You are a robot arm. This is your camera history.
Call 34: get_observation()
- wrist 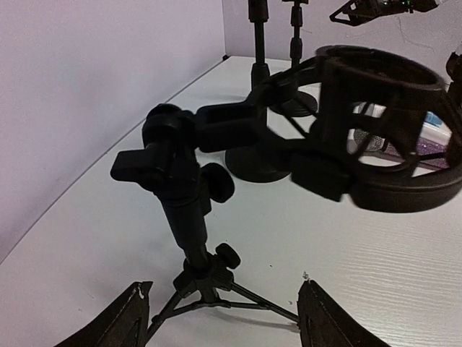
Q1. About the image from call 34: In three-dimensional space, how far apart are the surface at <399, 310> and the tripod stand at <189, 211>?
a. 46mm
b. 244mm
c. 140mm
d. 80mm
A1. b.

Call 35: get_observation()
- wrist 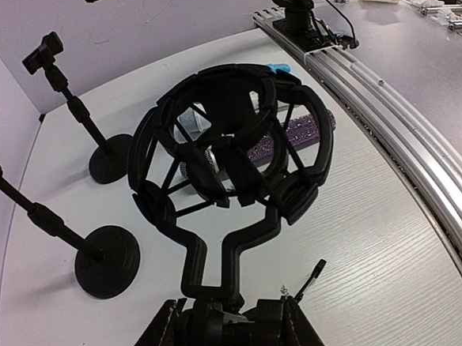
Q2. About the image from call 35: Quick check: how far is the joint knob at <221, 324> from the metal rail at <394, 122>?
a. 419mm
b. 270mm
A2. a.

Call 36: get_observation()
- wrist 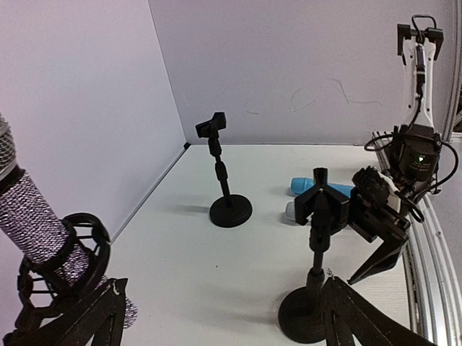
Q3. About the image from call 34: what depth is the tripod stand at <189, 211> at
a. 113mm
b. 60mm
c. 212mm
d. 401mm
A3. a.

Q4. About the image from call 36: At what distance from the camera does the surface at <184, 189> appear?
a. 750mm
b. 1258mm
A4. a.

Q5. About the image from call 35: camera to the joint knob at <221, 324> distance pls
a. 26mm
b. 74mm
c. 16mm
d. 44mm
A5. b.

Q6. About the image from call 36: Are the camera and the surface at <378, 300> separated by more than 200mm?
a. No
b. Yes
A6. b.

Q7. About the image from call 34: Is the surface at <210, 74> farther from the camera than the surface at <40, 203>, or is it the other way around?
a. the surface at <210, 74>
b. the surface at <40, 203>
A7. a.

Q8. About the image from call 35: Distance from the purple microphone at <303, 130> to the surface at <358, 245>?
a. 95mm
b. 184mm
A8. b.

